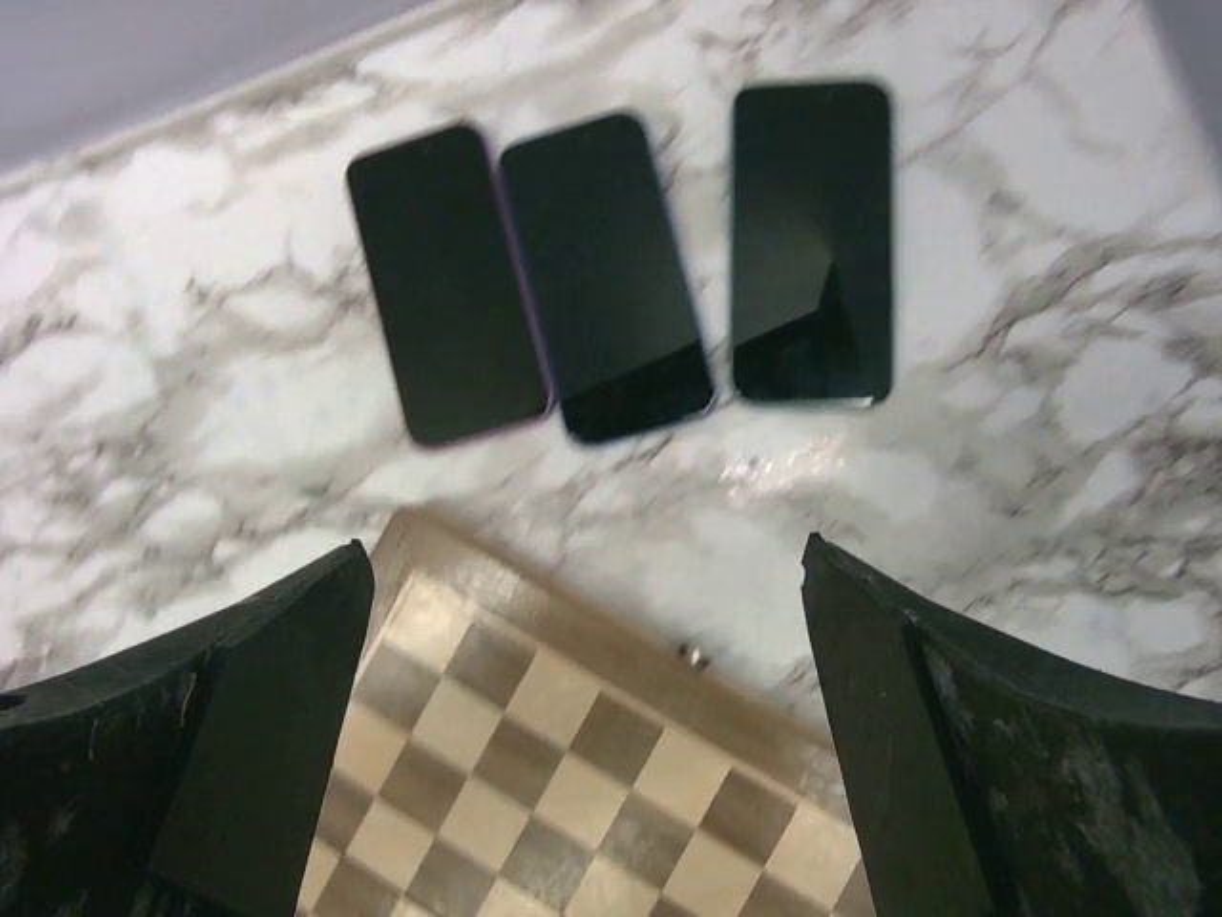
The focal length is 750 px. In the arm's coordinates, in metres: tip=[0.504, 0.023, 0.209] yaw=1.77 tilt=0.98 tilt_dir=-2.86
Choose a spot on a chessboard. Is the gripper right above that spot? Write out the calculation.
Chessboard: pixel (537, 763)
Spot straight below the gripper: (657, 548)
Error right in the image ≈ -0.050 m
Error up in the image ≈ -0.089 m
Image right, in the arm's axes = (cos(yaw), sin(yaw)) = (cos(1.77), sin(1.77)) = (-0.198, 0.980)
Image up, in the arm's axes = (-sin(yaw), cos(yaw)) = (-0.980, -0.198)
Move = error right × image right + error up × image up = -0.050 × (-0.198, 0.980) + (-0.089) × (-0.980, -0.198) = (0.097, -0.031) m
New position = tip + move = (0.504, 0.023) + (0.097, -0.031) = (0.601, -0.008) m
Length of the move = √(0.097² + (-0.031)²) = 0.102 m
Lined up (within 0.02 m)? 0.102 ≥ 0.02, so no
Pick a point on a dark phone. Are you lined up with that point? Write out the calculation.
Dark phone: pixel (812, 144)
Spot straight below the gripper: (657, 548)
Error right in the image ≈ 0.075 m
Error up in the image ≈ 0.178 m
Image right, in the arm's axes = (cos(yaw), sin(yaw)) = (cos(1.77), sin(1.77)) = (-0.198, 0.980)
Image up, in the arm's axes = (-sin(yaw), cos(yaw)) = (-0.980, -0.198)
Move = error right × image right + error up × image up = 0.075 × (-0.198, 0.980) + 0.178 × (-0.980, -0.198) = (-0.189, 0.038) m
New position = tip + move = (0.504, 0.023) + (-0.189, 0.038) = (0.315, 0.061) m
Length of the move = √((-0.189)² + 0.038²) = 0.193 m
Lined up (within 0.02 m)? 0.193 ≥ 0.02, so no
